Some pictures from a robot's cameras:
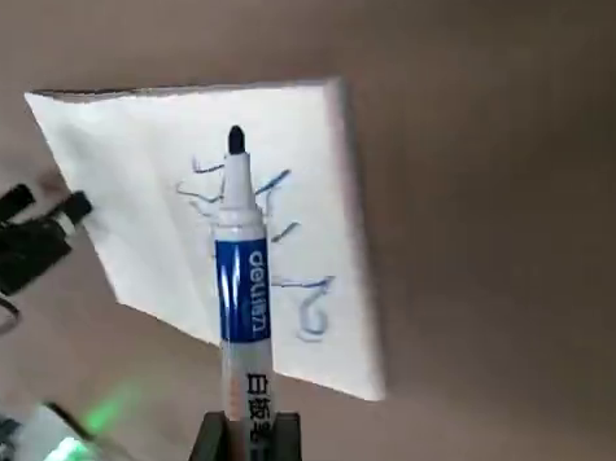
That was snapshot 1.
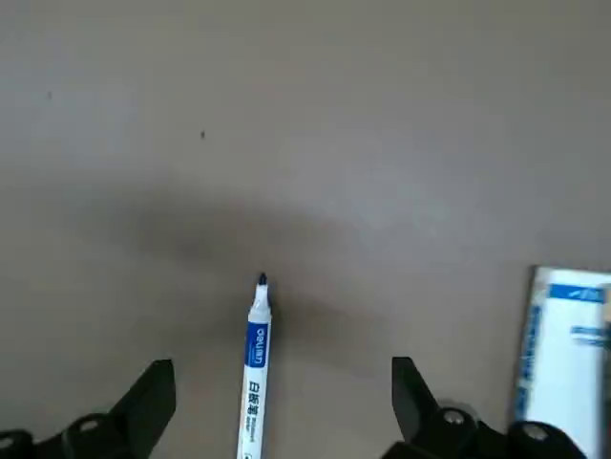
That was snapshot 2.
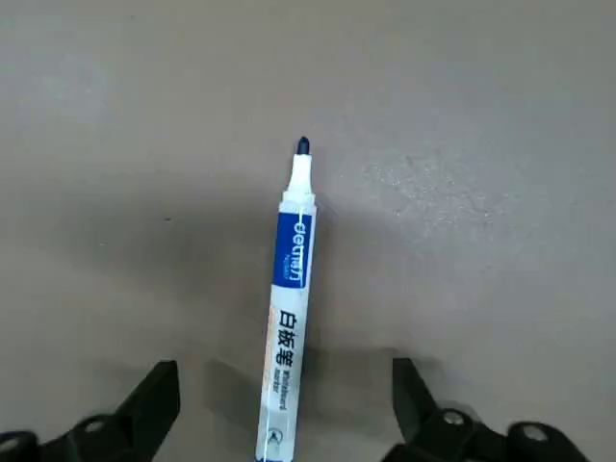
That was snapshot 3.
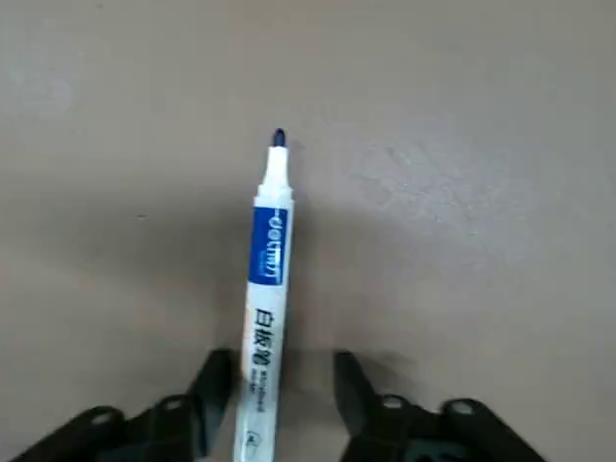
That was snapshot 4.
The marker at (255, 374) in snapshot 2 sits 0.229 m from the camera.
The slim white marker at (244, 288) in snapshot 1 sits 0.129 m from the camera.
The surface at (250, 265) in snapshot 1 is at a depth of 0.129 m.
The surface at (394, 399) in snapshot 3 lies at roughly 0.135 m from the camera.
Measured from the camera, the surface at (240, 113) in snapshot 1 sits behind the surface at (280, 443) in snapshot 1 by 0.147 m.
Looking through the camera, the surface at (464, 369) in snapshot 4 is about 0.147 m away.
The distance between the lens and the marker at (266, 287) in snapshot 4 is 0.139 m.
